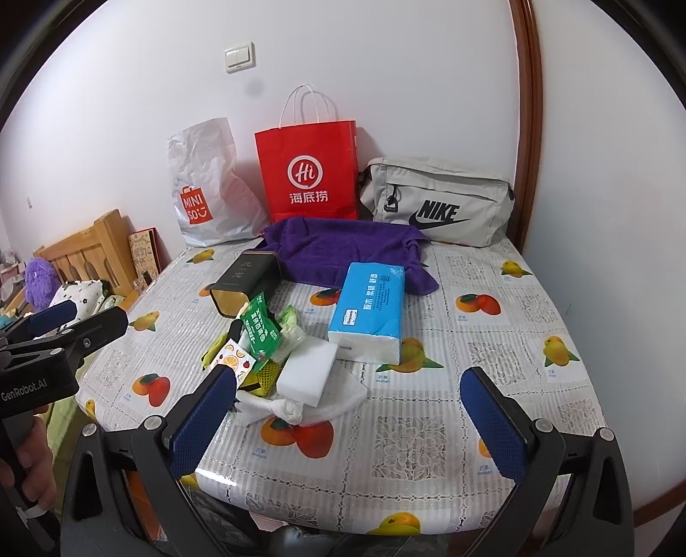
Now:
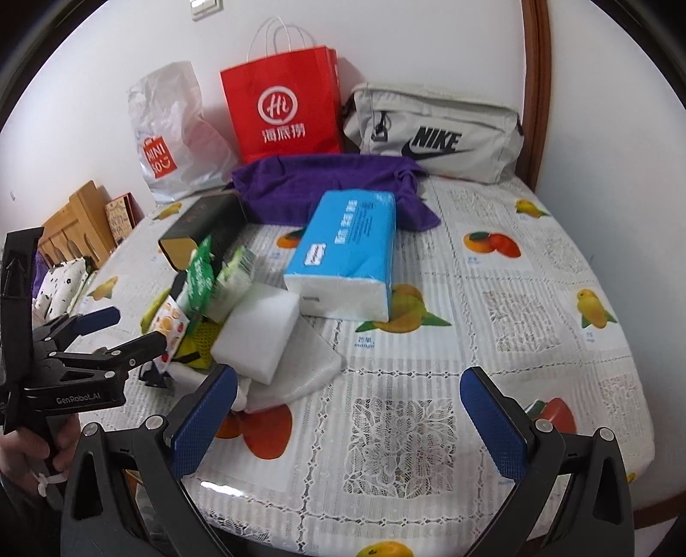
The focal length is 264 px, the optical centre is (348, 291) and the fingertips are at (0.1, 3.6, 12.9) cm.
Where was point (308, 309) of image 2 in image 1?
[341, 355]
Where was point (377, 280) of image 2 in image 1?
[394, 337]
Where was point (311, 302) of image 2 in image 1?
[345, 350]
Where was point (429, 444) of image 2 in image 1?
[428, 445]
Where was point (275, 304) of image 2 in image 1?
[321, 351]
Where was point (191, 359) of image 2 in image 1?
[253, 388]
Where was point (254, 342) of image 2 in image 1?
[307, 378]
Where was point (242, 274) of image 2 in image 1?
[299, 329]
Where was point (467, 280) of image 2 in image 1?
[457, 334]
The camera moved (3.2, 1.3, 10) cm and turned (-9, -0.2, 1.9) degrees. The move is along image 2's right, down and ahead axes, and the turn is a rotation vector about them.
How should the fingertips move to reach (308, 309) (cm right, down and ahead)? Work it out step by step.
Same point in image 1: (341, 355)
Lens distortion: small
With the camera's turn undone = (341, 355) rotated by (9, 0.2, -1.9) degrees = (343, 313)
Parallax in x = 343 − 308 = 35 px
Pixels from centre = 343 − 348 = -5 px
Depth = (focal length × move right − pixels from centre × move ahead) / parallax = (264 × 3.2 − (-5) × 10) / 35 = (844.8 − (-50)) / 35 = 894.8 / 35 = 25.6 cm
Right of the camera = (x − centre x) × depth / focal length = (308 − 348) × 25.6 / 264 = -3.9 cm
Down from the camera = (y − centre y) × depth / focal length = (309 − 291) × 25.6 / 264 = 1.7 cm
Offset = (right, down, depth) − fingertips = (-3.9, 1.7, 25.6) − (0.1, 3.6, 12.9) = (-4.0, -1.9, 12.7) cm
Is that point where the fingertips would close? no
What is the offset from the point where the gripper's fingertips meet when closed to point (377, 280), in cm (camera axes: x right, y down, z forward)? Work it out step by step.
Same point in image 1: (394, 337)
Lens distortion: too large to triangulate
Estimated depth ≈ 20.6 cm
Right of the camera = (x − centre x) × depth / focal length = (377 − 348) × 20.6 / 264 = 2.3 cm
Down from the camera = (y − centre y) × depth / focal length = (280 − 291) × 20.6 / 264 = -0.9 cm
Offset = (right, down, depth) − fingertips = (2.3, -0.9, 20.6) − (0.1, 3.6, 12.9) = (2.2, -4.5, 7.7) cm
Is that point where the fingertips would close? no
